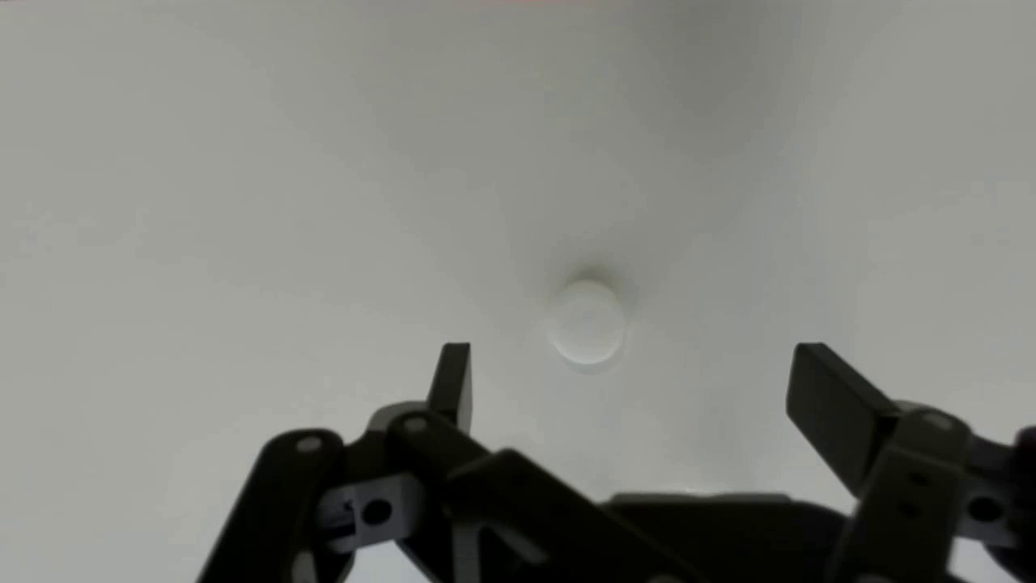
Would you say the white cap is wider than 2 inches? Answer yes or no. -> No
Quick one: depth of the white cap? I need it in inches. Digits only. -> 8.4
